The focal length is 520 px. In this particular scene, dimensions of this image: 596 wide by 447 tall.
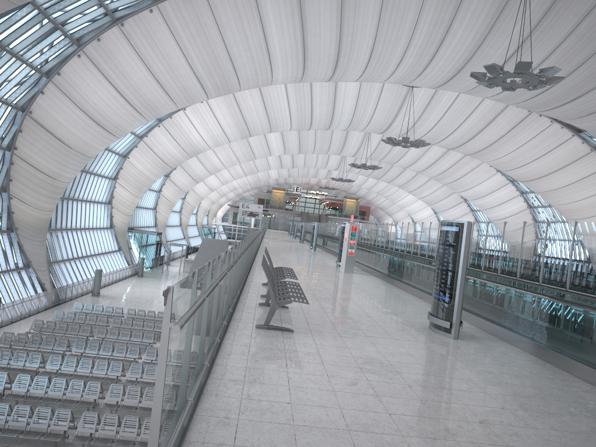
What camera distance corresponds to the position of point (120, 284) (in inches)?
1654

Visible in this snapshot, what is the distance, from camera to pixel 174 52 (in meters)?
27.2

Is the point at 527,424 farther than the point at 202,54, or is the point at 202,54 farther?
the point at 202,54

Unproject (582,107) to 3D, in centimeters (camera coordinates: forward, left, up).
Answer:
(3263, -1797, 734)

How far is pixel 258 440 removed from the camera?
3.50 m

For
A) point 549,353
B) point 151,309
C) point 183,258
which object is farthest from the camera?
point 183,258

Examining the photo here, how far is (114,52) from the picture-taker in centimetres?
2617

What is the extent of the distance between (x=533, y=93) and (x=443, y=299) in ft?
94.9

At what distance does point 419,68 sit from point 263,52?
384 inches

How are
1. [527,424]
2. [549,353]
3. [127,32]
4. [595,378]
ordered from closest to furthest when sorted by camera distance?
[527,424] → [595,378] → [549,353] → [127,32]

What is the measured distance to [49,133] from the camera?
28.2 m

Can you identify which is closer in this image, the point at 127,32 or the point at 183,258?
the point at 127,32

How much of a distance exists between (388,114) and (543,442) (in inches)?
1775

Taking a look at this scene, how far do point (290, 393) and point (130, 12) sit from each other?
24289 millimetres

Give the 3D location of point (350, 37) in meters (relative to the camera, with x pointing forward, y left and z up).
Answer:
(28.24, -2.85, 10.18)

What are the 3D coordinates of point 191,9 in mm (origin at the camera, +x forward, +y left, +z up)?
(25227, 5220, 10482)

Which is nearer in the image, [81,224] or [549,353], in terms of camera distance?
[549,353]

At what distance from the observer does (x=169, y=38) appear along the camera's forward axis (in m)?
26.4

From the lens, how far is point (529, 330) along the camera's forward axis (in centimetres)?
803

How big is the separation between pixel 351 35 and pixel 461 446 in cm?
2706

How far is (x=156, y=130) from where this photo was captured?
4454cm

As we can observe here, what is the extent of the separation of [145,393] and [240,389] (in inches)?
508

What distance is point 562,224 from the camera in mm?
10165
